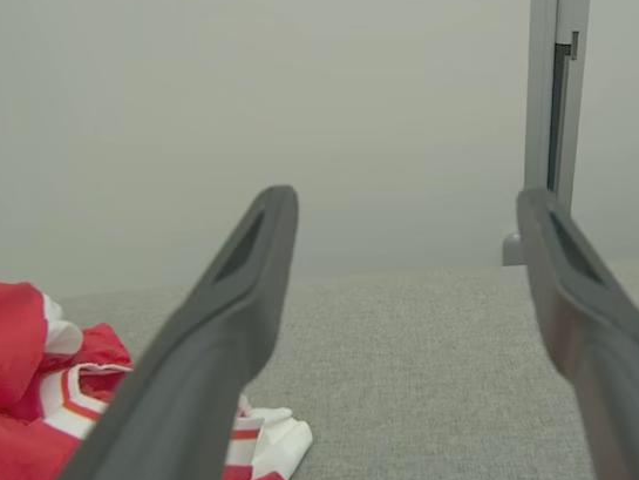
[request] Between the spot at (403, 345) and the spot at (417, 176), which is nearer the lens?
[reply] the spot at (403, 345)
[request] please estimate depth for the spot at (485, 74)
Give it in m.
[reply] 0.670 metres
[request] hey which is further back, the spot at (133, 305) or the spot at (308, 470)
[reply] the spot at (133, 305)
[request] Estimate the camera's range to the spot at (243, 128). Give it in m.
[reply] 0.757 metres
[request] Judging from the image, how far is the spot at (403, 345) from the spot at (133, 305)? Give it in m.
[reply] 0.226 metres
